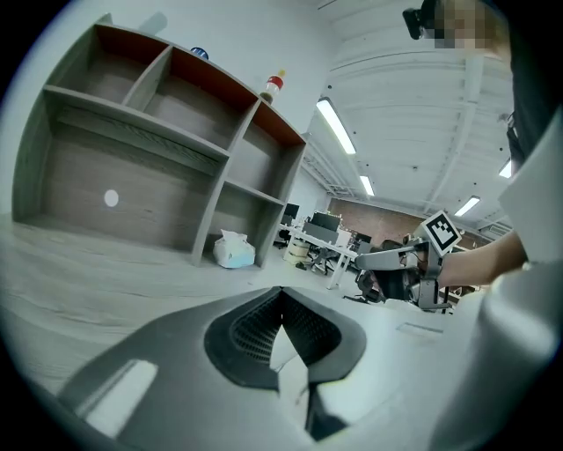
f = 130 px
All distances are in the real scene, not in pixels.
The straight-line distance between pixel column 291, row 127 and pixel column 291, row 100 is 270 millimeters.
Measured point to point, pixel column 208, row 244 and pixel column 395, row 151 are 3267 millimeters apart.
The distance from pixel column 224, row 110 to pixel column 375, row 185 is 4579 millimeters.
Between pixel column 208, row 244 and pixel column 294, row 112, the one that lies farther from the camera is pixel column 294, row 112.
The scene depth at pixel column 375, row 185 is 3593 millimeters.
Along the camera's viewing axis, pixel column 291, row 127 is 429 millimeters out.
